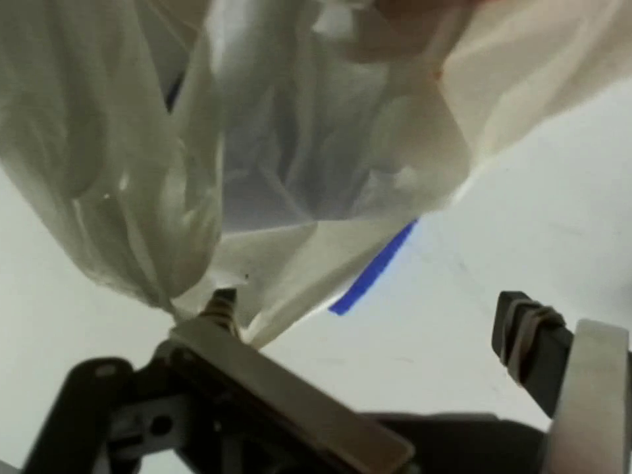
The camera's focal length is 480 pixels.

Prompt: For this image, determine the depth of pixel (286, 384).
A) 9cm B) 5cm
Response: A

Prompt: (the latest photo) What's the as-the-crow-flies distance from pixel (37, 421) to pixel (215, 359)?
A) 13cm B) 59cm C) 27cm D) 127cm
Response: C

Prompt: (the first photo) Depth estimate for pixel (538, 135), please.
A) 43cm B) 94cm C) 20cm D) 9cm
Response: C

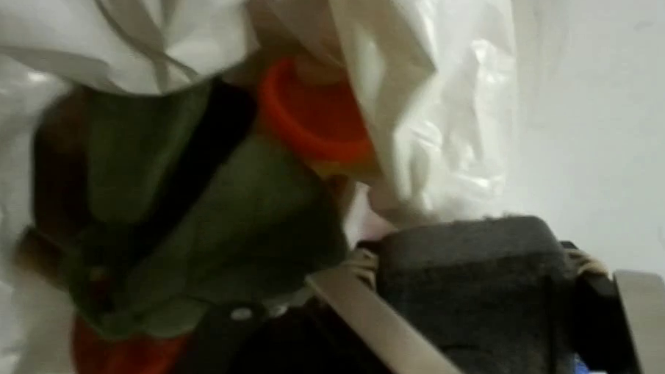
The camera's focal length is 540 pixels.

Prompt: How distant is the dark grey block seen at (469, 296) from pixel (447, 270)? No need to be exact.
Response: 1cm

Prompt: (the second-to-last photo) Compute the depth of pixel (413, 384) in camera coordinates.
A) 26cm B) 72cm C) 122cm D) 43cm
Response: A

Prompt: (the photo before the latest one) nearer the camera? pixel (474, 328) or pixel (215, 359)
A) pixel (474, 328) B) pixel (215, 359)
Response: B

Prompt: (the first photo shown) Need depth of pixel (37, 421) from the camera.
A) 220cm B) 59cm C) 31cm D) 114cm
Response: C

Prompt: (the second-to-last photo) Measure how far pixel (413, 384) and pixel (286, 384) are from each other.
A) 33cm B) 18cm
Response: B

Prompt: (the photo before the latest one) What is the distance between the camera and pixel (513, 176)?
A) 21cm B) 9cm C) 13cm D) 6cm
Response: A

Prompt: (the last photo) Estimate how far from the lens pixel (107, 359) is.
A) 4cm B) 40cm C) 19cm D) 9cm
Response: C

